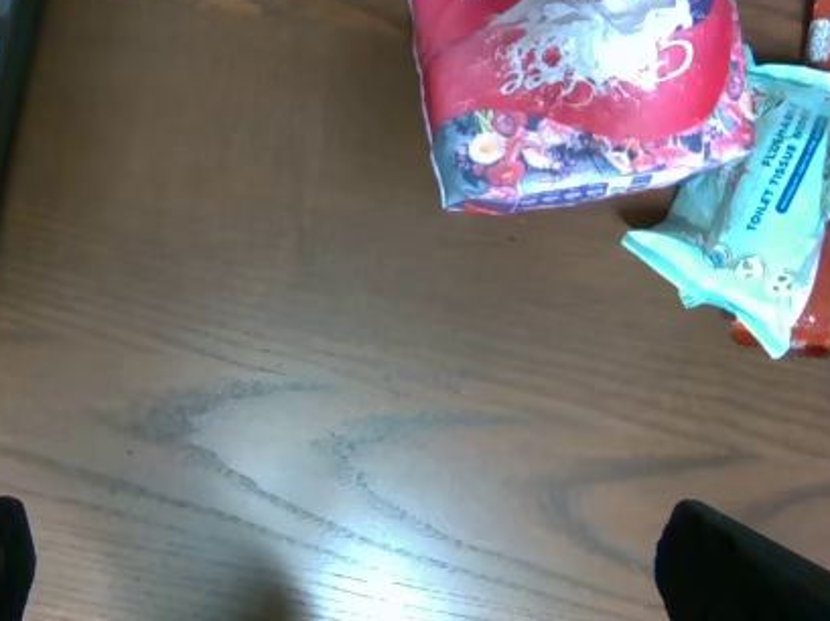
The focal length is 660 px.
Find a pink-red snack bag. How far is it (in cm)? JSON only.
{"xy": [581, 51], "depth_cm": 26.5}
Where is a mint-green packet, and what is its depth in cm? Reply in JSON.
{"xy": [733, 246], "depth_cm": 28.3}
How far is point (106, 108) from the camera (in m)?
0.341
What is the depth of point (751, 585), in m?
0.075
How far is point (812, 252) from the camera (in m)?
0.282
